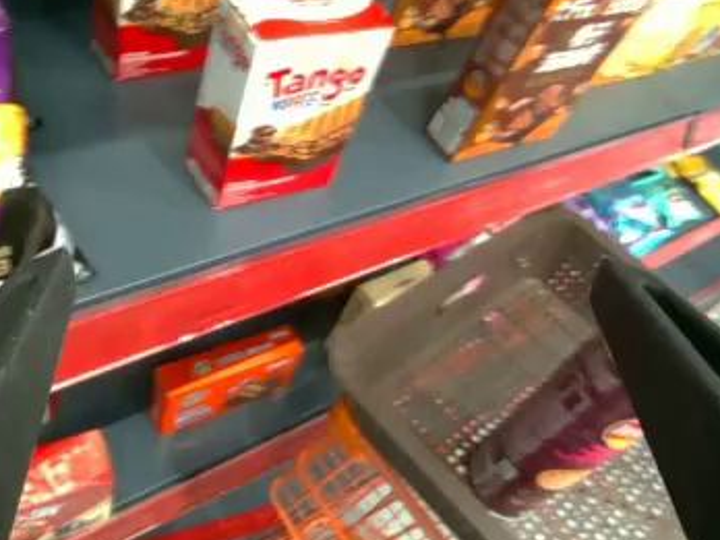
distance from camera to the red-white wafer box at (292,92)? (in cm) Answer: About 39.4 cm from the camera.
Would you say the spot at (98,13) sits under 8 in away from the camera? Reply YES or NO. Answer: NO
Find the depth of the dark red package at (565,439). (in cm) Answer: It's roughly 43.5 cm from the lens.
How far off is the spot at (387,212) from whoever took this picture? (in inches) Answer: 19.4 in from the camera.
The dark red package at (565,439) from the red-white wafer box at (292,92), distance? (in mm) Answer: ~270 mm
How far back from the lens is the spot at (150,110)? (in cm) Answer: That's 47.8 cm.
